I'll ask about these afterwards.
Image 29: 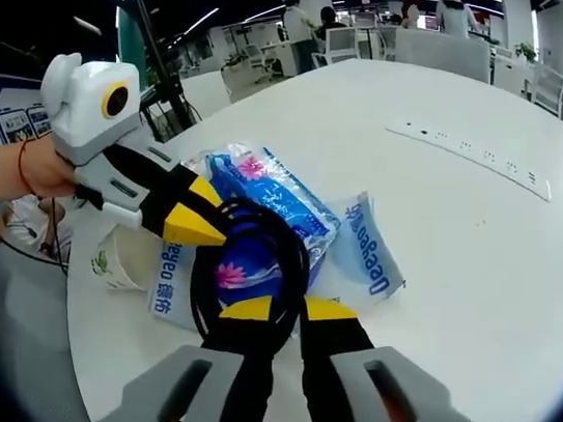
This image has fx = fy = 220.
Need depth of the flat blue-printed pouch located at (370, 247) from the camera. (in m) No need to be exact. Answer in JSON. {"answer_m": 0.15}
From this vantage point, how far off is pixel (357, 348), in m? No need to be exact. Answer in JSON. {"answer_m": 0.06}
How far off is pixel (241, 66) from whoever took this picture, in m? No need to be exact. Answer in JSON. {"answer_m": 4.08}
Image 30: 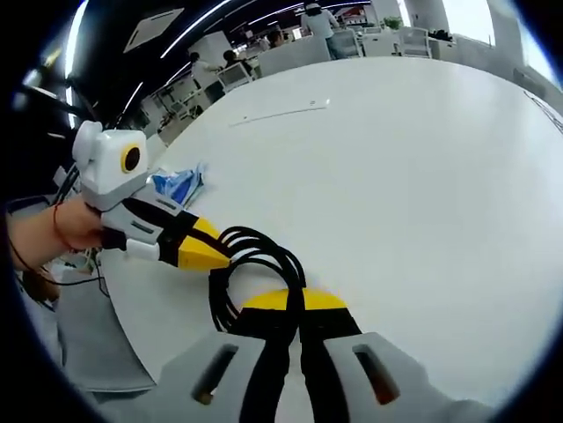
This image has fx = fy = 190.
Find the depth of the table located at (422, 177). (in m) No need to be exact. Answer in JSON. {"answer_m": 0.17}
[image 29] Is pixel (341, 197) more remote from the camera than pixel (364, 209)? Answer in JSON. {"answer": true}
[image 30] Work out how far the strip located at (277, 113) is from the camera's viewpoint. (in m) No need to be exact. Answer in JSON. {"answer_m": 0.41}
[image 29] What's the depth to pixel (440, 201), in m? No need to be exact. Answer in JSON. {"answer_m": 0.18}
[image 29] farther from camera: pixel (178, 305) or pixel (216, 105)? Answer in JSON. {"answer": "pixel (216, 105)"}
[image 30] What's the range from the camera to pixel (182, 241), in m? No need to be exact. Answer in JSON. {"answer_m": 0.14}
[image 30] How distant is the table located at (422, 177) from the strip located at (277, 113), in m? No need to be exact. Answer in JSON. {"answer_m": 0.35}
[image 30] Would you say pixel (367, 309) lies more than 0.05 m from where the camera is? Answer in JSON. {"answer": true}
